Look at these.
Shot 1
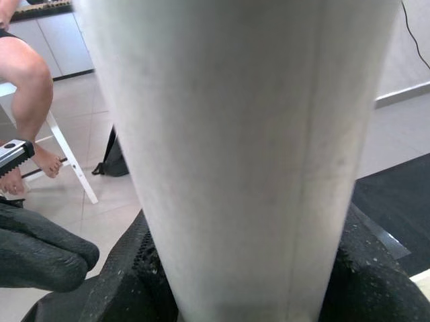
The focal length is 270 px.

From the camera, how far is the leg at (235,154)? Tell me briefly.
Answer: Depth: 4.4 cm.
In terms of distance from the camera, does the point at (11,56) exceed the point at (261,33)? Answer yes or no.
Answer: Yes
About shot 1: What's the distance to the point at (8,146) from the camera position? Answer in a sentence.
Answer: It's about 17.6 cm away.
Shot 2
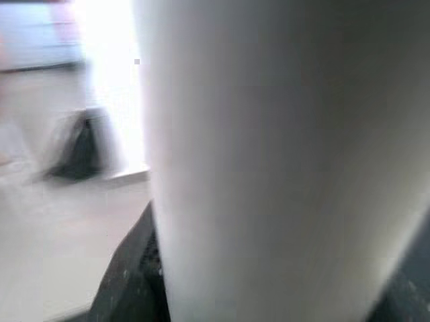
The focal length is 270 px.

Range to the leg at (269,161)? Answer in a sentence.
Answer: It's 4.7 cm away.
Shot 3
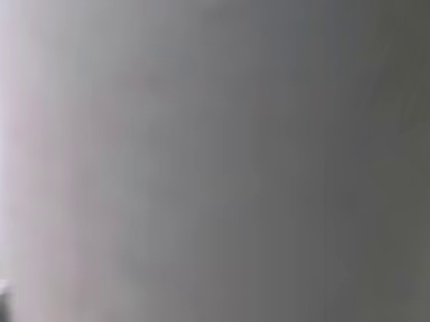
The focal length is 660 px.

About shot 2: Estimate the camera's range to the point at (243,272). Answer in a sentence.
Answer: It's roughly 6.2 cm from the lens.
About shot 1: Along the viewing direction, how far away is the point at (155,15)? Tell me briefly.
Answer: Estimated at 3.6 cm.
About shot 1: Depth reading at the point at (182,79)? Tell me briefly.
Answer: 3.9 cm.
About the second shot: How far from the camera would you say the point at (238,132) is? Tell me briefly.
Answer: Roughly 4.6 cm from the viewpoint.
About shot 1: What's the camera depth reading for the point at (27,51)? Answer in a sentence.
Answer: I'd say 85.3 cm.
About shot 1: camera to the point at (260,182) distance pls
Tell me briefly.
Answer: Roughly 4.7 cm from the viewpoint.
